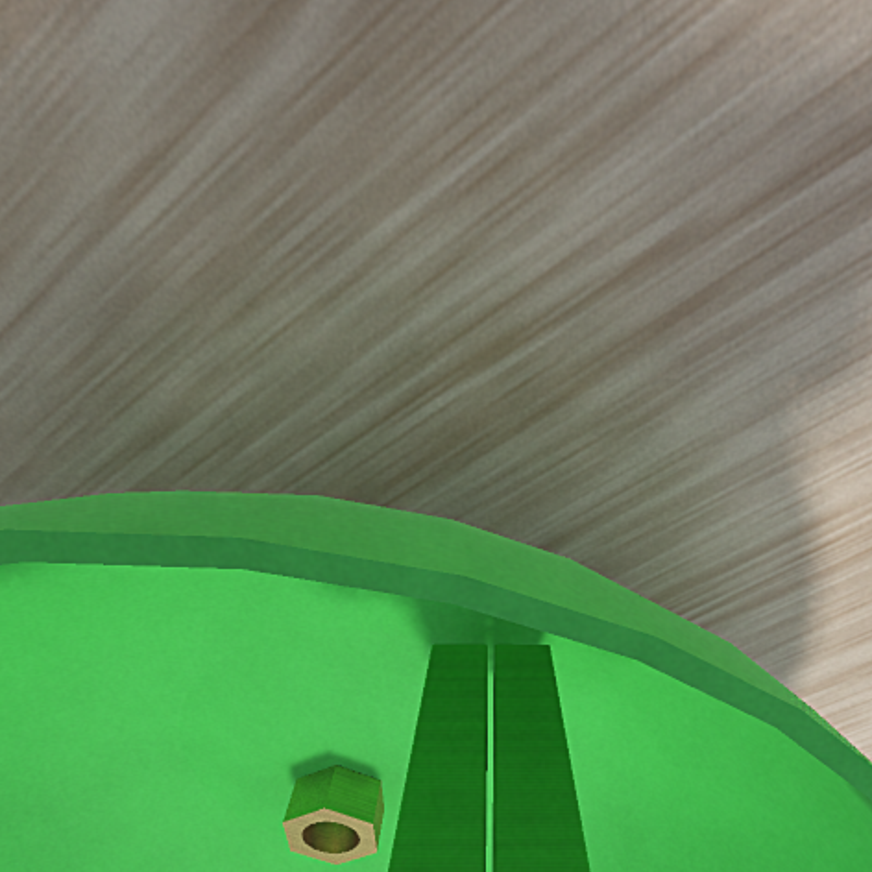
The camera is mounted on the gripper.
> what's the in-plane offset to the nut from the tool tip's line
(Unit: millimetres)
33 mm to the left and 37 mm down, then it's aligned.
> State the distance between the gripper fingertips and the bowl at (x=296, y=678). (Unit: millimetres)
I estimate 41 mm.
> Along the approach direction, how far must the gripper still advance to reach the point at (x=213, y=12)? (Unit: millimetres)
The point at (x=213, y=12): 13 mm.
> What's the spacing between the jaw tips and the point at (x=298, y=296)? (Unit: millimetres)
Something like 73 mm.
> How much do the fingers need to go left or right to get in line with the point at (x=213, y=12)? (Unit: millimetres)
Maybe 31 mm to the left.
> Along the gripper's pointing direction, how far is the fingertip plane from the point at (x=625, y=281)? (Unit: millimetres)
13 mm in the pointing direction.
